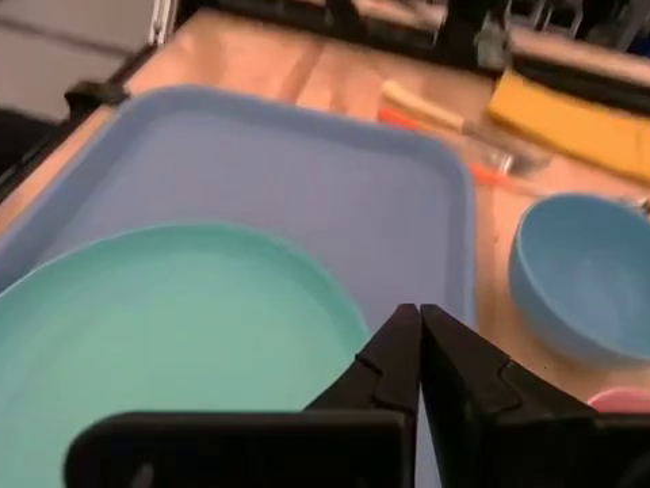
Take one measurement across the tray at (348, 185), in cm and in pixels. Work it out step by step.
Real size ≈ 37.3 cm
Opposite edges: (16, 220), (473, 199)
Size in the image = sqrt((473 - 16)^2 + (220 - 199)^2) = 457 px
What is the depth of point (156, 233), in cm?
31.5
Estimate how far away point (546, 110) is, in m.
0.580
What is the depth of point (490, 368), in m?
0.068
